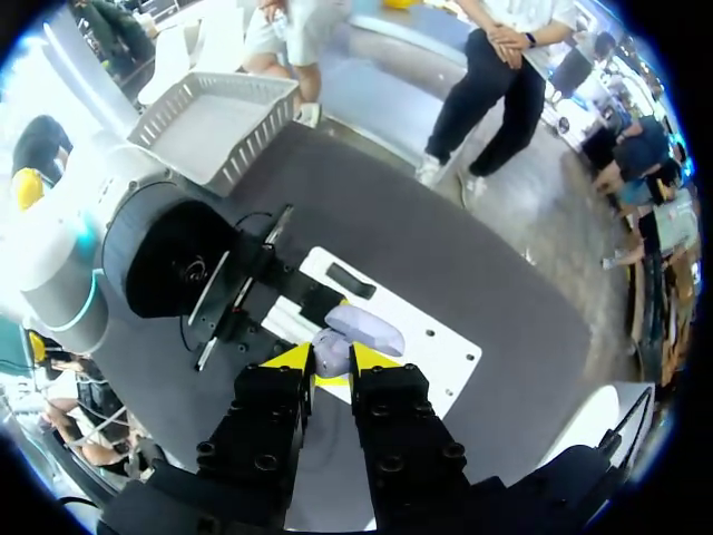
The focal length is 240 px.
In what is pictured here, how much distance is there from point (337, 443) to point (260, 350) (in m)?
0.242

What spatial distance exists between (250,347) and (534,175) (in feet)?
5.957

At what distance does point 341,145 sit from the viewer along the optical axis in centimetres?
36.0

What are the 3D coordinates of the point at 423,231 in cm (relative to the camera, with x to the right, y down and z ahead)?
(11.8, -4.3, 32.9)

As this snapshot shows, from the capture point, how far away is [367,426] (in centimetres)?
6.2

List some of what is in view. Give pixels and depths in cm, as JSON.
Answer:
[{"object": "earbud", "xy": [325, 354], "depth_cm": 10.6}, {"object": "case", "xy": [362, 326], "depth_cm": 11.9}]

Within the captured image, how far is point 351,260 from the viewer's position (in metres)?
0.318

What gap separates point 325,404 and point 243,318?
0.212 metres

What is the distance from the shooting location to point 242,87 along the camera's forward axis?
0.348m

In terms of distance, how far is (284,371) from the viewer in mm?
84

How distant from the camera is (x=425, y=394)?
0.072 meters

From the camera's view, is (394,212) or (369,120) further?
(369,120)

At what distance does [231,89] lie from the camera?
1.183 feet

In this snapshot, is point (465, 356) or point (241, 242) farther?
point (465, 356)

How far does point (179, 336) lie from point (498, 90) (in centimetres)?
96.3

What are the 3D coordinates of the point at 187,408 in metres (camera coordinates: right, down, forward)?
(-0.249, 0.238, 0.262)

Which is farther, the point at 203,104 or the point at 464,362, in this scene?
the point at 203,104

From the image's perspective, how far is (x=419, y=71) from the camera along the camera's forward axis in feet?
4.407
